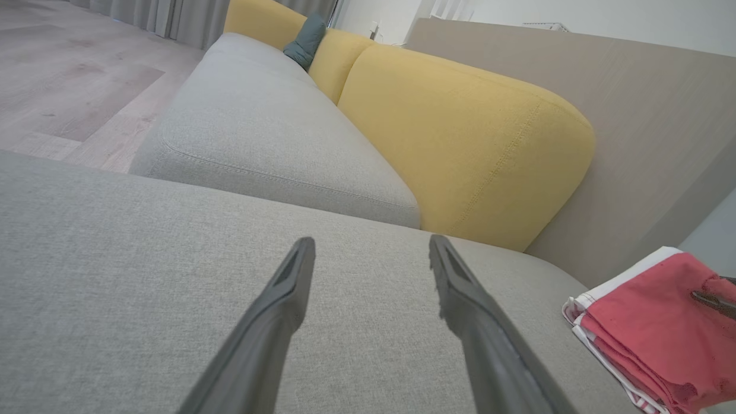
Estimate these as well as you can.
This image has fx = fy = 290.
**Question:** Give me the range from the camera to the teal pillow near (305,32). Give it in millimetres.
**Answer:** 2148 millimetres.

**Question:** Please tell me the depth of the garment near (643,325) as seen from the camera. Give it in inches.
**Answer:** 12.7 inches.

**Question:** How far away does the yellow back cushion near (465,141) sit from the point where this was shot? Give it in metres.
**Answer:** 0.677 metres.

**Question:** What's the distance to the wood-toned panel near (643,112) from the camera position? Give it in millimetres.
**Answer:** 644 millimetres.

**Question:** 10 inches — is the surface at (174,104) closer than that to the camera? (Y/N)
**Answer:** N.

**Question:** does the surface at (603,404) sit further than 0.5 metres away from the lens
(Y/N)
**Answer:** N.

